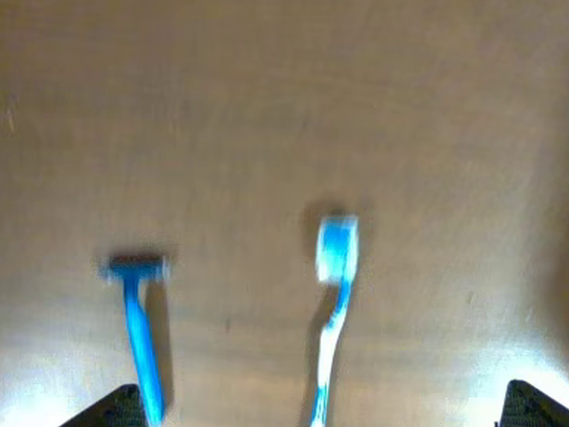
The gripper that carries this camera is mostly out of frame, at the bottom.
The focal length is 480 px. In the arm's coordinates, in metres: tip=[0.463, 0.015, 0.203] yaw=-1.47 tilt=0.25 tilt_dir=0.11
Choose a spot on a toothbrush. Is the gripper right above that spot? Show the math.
Toothbrush: pixel (337, 238)
Spot straight below the gripper: (328, 225)
Gap right in the image ≈ 0.006 m
Gap up in the image ≈ -0.008 m
Image right, in the arm's axes = (cos(yaw), sin(yaw)) = (cos(-1.47), sin(-1.47)) = (0.101, -0.995)
Image up, in the arm's axes = (-sin(yaw), cos(yaw)) = (0.995, 0.101)
Move = gap right · image right + gap up · image up = 0.006 · (0.101, -0.995) + (-0.008) · (0.995, 0.101) = (-0.007, -0.007) m
New position = tip + move = (0.463, 0.015) + (-0.007, -0.007) = (0.456, 0.008) m
Distance to move = √((-0.007)² + (-0.007)²) = 0.010 m
Lined up (within 0.02 m)? 0.010 < 0.02, so yes
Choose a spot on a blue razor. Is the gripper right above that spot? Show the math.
Blue razor: pixel (138, 269)
Spot straight below the gripper: (328, 225)
Gap right in the image ≈ -0.120 m
Gap up in the image ≈ -0.031 m
Image right, in the arm's axes = (cos(yaw), sin(yaw)) = (cos(-1.47), sin(-1.47)) = (0.101, -0.995)
Image up, in the arm's axes = (-sin(yaw), cos(yaw)) = (0.995, 0.101)
Move = gap right · image right + gap up · image up = -0.120 · (0.101, -0.995) + (-0.031) · (0.995, 0.101) = (-0.043, 0.116) m
New position = tip + move = (0.463, 0.015) + (-0.043, 0.116) = (0.420, 0.131) m
Distance to move = √((-0.043)² + 0.116²) = 0.124 m
Lined up (within 0.02 m)? 0.124 ≥ 0.02, so no
